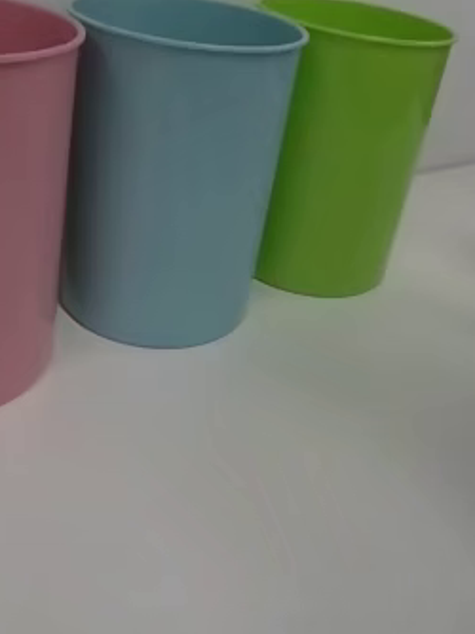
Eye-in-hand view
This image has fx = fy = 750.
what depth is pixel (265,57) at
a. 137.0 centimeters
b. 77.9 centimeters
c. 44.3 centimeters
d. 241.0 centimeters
c
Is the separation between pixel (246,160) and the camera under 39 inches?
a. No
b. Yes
b
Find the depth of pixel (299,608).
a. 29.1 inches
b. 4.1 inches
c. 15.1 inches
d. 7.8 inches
c
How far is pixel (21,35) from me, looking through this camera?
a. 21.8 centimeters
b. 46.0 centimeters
b
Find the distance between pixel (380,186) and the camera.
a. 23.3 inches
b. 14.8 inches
a
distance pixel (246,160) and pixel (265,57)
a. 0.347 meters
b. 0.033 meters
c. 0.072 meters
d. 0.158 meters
c
